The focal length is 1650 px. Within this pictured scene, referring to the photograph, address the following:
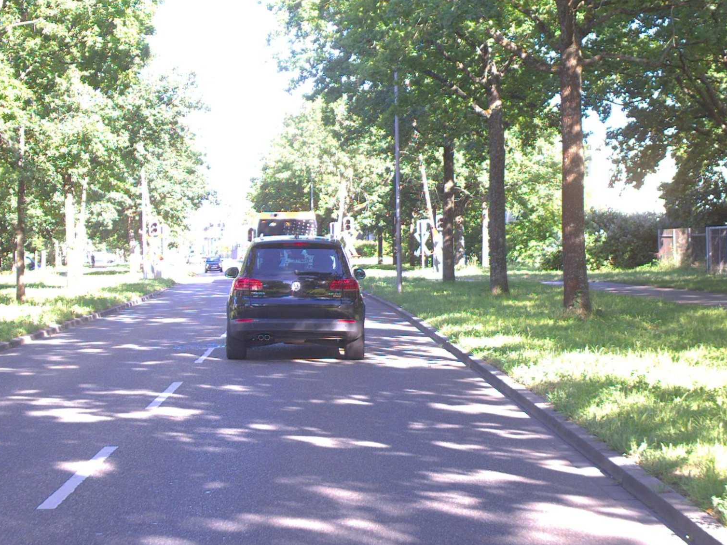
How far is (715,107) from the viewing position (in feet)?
158

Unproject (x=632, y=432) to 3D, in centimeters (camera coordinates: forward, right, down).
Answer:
(1163, 189, 112)

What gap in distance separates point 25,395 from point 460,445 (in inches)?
250

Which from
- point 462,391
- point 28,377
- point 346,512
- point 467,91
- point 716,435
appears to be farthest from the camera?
point 467,91

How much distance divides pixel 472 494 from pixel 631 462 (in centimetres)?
141

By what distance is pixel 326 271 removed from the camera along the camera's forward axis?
20.9 metres

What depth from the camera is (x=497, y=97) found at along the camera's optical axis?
40884mm

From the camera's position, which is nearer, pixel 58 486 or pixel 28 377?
pixel 58 486

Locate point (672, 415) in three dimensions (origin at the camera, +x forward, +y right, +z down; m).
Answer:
(12.75, 2.38, 1.10)

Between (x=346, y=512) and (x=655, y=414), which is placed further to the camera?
(x=655, y=414)

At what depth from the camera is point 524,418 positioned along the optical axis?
48.9 feet

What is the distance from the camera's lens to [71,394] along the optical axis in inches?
682

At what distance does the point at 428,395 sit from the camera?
16918mm

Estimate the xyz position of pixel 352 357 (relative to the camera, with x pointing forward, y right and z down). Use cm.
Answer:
(2241, -14, 114)

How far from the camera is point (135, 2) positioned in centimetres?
3272

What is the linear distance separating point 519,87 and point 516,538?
32.4 metres

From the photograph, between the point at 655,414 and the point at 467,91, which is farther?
the point at 467,91

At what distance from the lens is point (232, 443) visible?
12719 mm

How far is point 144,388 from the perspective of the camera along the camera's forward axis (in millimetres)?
17816

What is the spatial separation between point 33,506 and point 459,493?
260cm

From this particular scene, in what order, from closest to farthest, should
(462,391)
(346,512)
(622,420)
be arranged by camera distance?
(346,512), (622,420), (462,391)

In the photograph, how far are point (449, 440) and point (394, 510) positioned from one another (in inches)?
140

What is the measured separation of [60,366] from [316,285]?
3.54m
